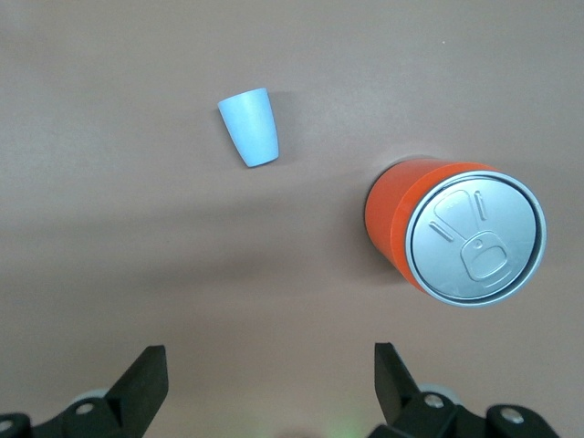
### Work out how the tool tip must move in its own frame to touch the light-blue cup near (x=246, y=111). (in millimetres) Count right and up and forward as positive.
-55, 177, 376

